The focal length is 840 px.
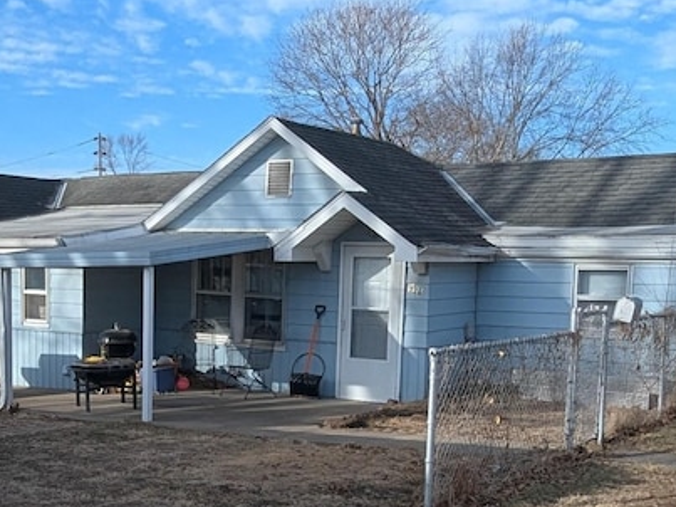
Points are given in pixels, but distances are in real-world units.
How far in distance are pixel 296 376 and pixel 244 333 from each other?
130 cm

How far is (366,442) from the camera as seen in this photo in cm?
904

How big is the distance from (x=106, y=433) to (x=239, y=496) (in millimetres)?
3317

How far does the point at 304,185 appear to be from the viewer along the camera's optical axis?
12.6 metres

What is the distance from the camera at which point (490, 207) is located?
14.1 meters

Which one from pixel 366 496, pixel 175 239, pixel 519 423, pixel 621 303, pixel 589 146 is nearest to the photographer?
pixel 366 496

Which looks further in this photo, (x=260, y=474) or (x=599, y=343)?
(x=599, y=343)

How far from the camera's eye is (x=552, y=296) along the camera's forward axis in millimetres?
12295

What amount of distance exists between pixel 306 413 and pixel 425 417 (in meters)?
1.57

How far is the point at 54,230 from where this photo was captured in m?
14.2

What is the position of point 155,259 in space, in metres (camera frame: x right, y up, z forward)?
(-2.23, -0.07, 10.29)

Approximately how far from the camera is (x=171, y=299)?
553 inches

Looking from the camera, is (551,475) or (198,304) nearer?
(551,475)

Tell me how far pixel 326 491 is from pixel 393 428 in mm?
3009

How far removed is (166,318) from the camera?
14.1 meters

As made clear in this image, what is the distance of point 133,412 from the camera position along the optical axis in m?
11.1

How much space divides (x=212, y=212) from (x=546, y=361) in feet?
22.0

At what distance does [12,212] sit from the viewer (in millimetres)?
18744

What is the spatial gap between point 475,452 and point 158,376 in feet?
23.0

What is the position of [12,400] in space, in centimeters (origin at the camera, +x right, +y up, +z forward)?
(-435, -196, 1130)

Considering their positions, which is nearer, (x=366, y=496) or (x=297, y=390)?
(x=366, y=496)

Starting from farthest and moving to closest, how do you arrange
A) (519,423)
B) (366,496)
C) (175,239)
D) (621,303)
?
(175,239), (621,303), (519,423), (366,496)

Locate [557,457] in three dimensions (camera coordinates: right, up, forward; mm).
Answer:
(2091, -1939, 7978)
